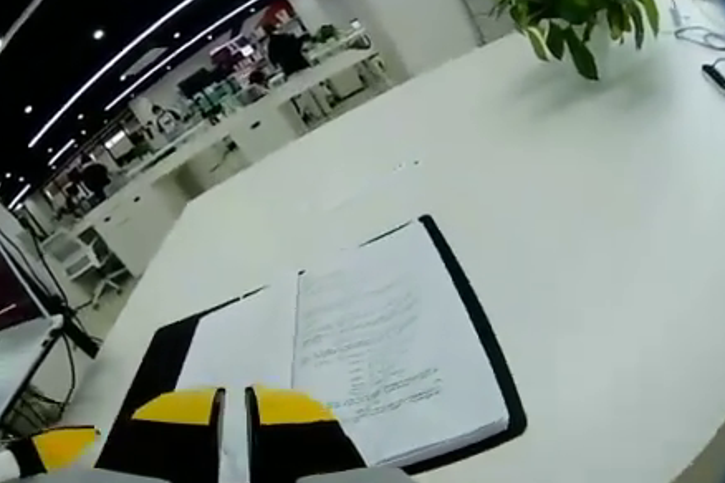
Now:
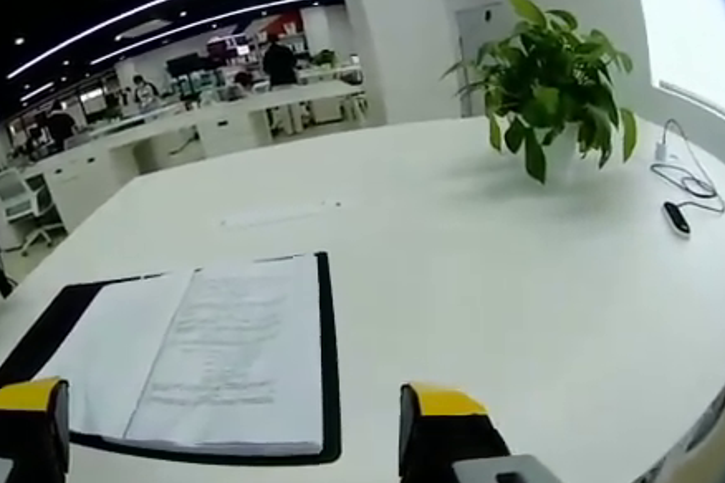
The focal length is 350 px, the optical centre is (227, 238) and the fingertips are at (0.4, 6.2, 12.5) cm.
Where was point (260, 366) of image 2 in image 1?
[413, 356]
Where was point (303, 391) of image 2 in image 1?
[470, 368]
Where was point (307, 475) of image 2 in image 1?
[505, 454]
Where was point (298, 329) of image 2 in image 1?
[438, 303]
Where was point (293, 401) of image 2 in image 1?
[463, 382]
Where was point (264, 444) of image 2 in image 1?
[447, 439]
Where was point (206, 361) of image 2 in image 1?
[349, 369]
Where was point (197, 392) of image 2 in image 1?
[354, 407]
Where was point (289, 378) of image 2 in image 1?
[449, 359]
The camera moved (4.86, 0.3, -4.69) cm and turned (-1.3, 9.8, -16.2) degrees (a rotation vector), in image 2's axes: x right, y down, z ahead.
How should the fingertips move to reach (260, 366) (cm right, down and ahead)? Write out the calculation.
Match in image 1: (413, 356)
Lens distortion: too large to triangulate
Estimated depth ≈ 33.1 cm
Right of the camera ≈ 3.3 cm
Down from the camera ≈ 12.7 cm
Offset = (right, down, depth) - fingertips = (3.3, 12.7, 33.1) - (0.4, 6.2, 12.5) = (2.9, 6.5, 20.6) cm
Is that point where the fingertips would close? no
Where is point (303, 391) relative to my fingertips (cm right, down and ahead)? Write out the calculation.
Match in image 1: (470, 368)
Lens distortion: too large to triangulate
Estimated depth ≈ 28.9 cm
Right of the camera ≈ 6.8 cm
Down from the camera ≈ 13.7 cm
Offset = (right, down, depth) - fingertips = (6.8, 13.7, 28.9) - (0.4, 6.2, 12.5) = (6.4, 7.5, 16.4) cm
Is that point where the fingertips would close? no
